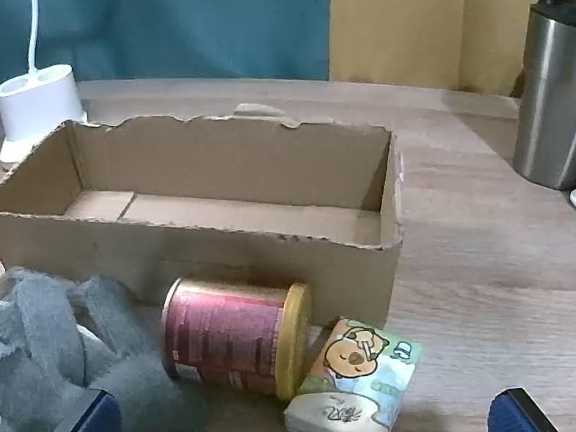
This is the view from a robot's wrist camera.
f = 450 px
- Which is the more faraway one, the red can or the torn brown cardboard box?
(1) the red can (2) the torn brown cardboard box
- 2
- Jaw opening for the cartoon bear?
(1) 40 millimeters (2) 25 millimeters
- 2
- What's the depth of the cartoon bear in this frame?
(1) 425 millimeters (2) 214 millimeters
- 2
